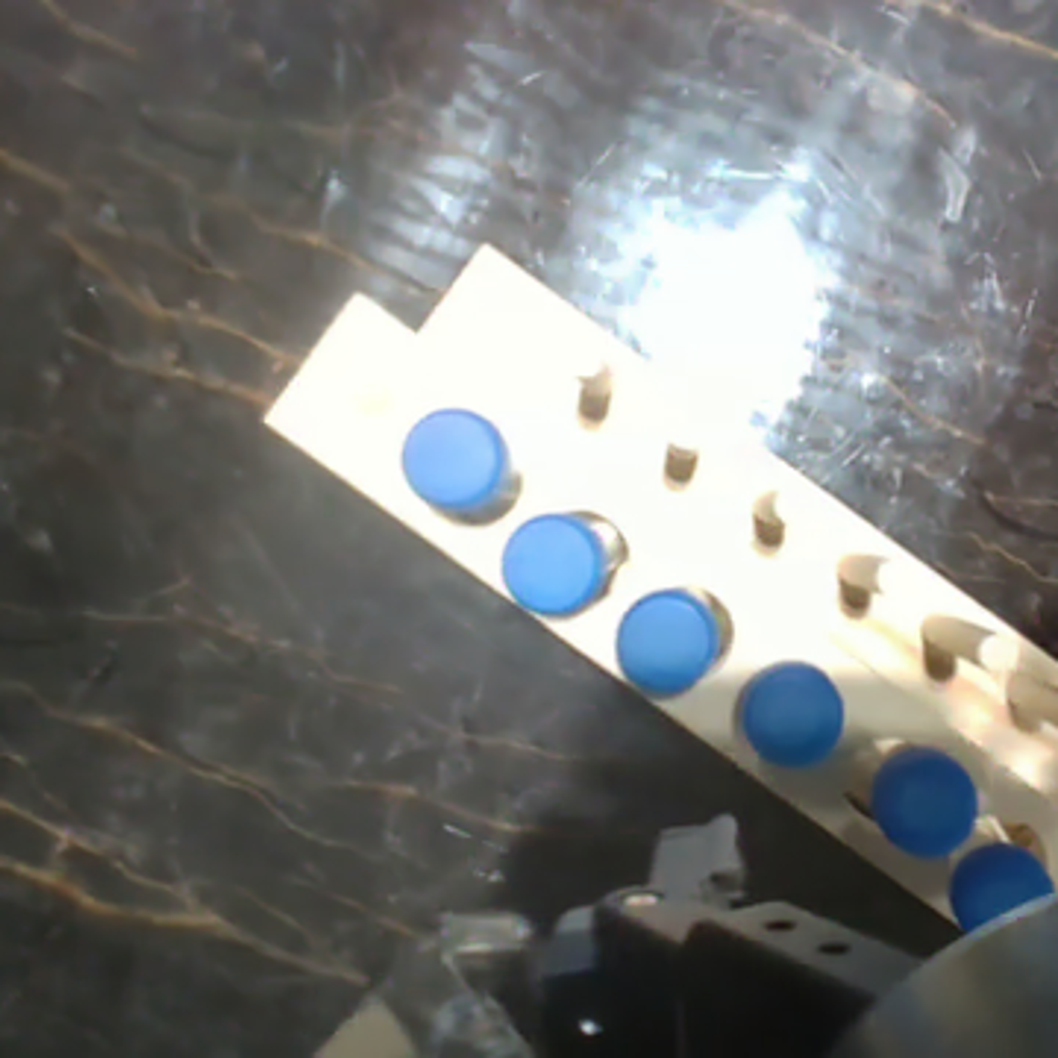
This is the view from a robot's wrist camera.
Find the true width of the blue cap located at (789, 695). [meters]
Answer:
Just about 0.021 m.
